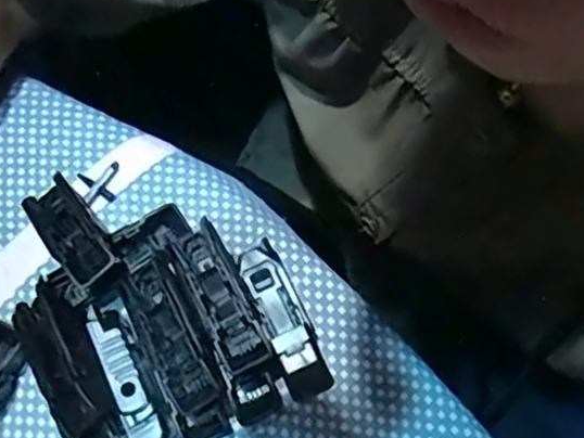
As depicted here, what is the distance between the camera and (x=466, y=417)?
0.261m

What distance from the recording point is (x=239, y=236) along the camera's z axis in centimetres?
28.8

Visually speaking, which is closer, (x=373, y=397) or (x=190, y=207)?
(x=373, y=397)

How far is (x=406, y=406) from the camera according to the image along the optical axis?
263 mm

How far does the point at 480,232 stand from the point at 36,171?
0.208 meters

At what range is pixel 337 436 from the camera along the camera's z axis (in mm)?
259

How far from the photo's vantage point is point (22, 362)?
274 mm

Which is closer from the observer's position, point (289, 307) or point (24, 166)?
point (289, 307)

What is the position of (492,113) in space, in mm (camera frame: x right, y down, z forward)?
(87, -46, 275)

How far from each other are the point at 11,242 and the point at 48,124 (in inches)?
2.33

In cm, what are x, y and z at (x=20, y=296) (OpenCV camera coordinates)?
(-12.0, 3.4, 28.6)

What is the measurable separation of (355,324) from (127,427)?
0.329ft

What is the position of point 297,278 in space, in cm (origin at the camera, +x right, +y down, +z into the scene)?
(0.3, 2.6, 28.0)

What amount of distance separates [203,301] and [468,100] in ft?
0.474

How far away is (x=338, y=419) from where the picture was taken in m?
0.261

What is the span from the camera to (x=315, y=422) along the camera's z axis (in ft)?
0.859

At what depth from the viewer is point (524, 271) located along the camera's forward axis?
0.940ft

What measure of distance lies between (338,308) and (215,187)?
3.14 inches

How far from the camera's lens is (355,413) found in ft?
0.859

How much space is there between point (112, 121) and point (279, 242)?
102 mm

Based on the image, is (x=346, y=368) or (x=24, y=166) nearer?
(x=346, y=368)
